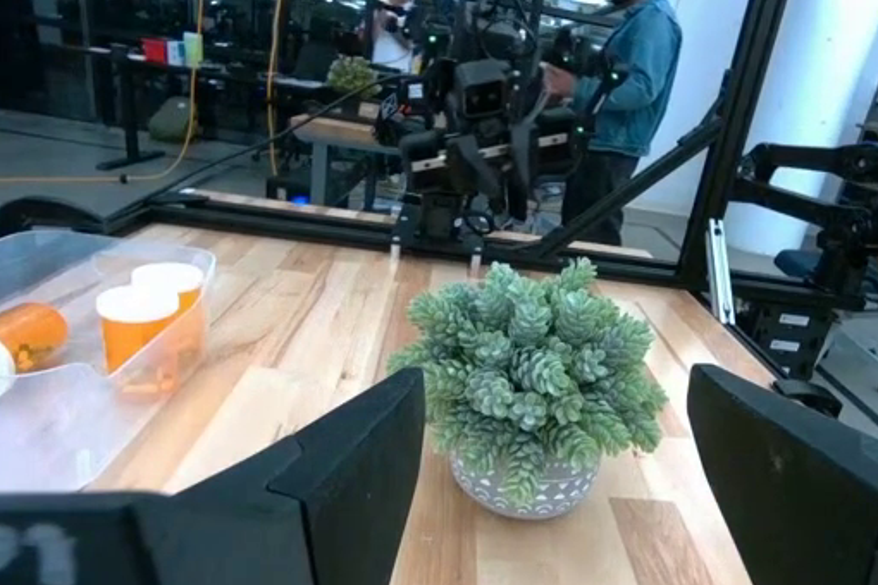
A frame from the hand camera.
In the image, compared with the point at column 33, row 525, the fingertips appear higher.
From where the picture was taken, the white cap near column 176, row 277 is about 394 mm away.
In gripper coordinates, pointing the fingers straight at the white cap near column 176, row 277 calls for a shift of 250 mm left and 67 mm down.
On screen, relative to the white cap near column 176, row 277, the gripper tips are lower.
